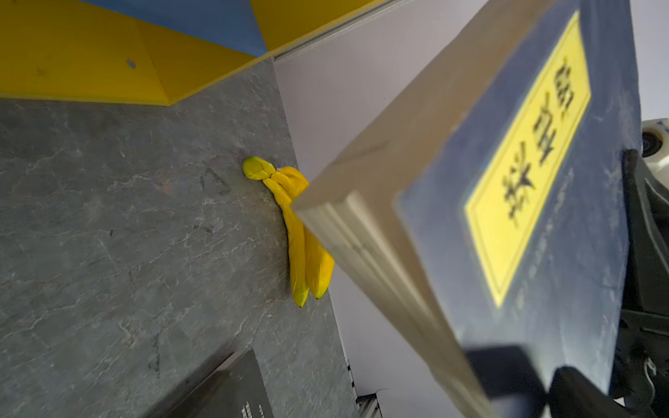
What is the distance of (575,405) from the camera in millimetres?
74

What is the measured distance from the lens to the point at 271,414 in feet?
1.318

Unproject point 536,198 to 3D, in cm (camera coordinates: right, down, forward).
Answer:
(5.2, -0.2, 7.9)

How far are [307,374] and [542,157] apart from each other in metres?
0.502

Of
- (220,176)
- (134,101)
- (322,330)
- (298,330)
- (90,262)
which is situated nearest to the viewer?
(90,262)

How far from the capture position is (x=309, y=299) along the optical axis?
57.8 cm

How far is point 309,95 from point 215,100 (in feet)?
0.822

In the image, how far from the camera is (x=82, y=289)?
297 mm

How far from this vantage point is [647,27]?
0.499 meters

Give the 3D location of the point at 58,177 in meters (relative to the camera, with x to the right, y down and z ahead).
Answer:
(-0.213, -0.024, 0.304)

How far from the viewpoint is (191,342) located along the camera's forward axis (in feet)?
1.195

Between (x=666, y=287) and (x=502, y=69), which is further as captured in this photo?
(x=666, y=287)

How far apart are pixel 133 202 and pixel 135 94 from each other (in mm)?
106

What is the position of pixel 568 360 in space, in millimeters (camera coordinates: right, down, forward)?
(69, 42, 91)

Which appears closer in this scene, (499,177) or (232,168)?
(499,177)

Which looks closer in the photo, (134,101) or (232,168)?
(134,101)

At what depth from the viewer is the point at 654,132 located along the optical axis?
203mm

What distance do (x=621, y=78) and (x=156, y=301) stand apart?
15.06 inches

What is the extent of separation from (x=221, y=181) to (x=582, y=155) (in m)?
0.431

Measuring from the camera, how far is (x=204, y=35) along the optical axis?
0.935 ft

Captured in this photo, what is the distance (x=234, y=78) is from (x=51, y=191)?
1.073ft

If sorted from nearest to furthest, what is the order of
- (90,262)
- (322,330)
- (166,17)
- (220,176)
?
(166,17)
(90,262)
(220,176)
(322,330)

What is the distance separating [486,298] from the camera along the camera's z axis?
6.5 centimetres
